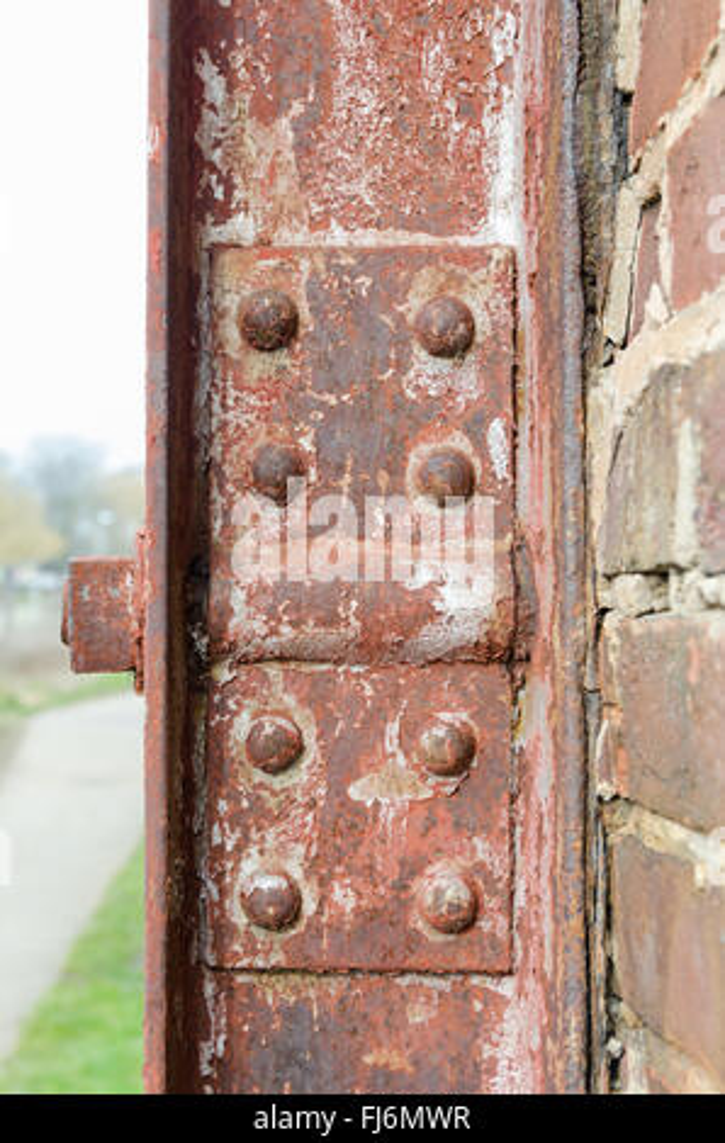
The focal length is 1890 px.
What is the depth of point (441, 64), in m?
0.787
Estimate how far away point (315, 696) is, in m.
0.774
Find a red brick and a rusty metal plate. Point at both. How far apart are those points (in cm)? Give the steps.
Red brick: at (645, 263), depth ≈ 73.6 cm
Rusty metal plate: at (356, 453), depth ≈ 78.2 cm
Difference across the image ≈ 13.3 cm
Depth difference = 78.2 - 73.6 = 4.6 cm
Straight-line distance = √(difference across the image² + depth difference²) = √(13.3² + 4.6²) = 14.1 cm
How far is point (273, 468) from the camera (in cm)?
77.2
